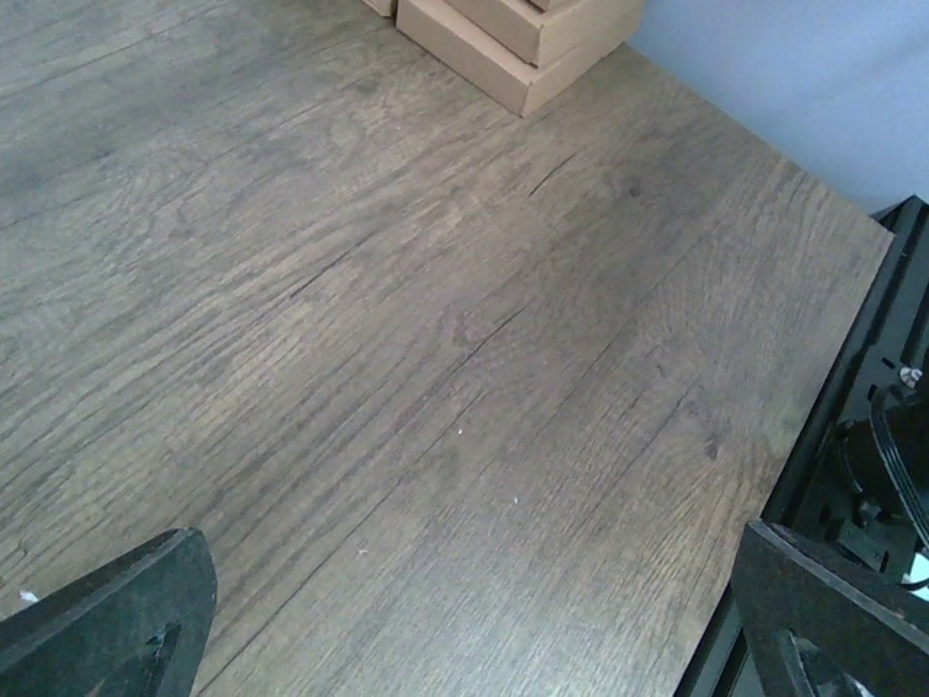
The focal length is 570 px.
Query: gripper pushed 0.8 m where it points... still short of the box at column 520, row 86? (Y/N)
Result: N.
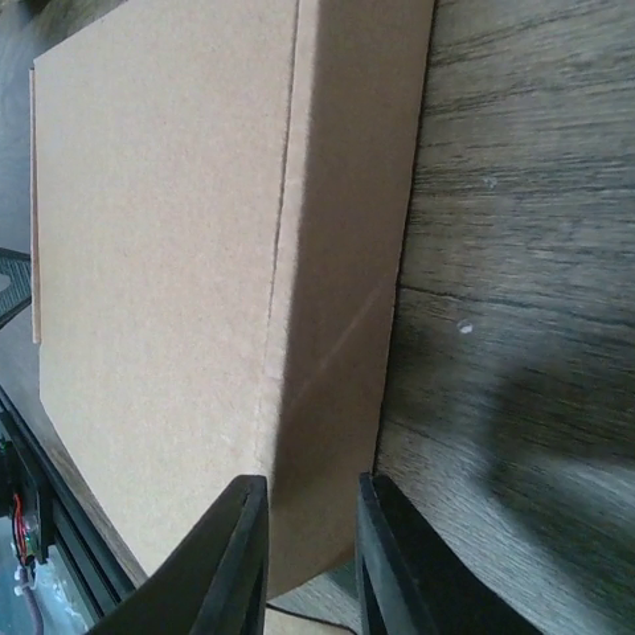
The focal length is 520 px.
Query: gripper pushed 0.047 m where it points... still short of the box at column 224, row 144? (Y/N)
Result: N.
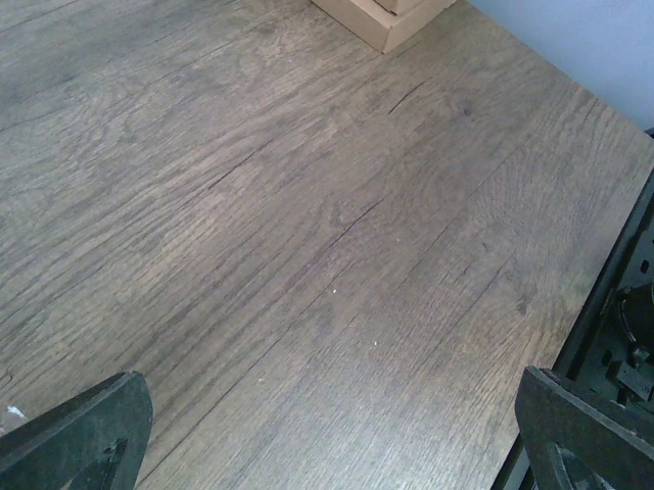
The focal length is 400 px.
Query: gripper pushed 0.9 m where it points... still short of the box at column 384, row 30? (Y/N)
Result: N.
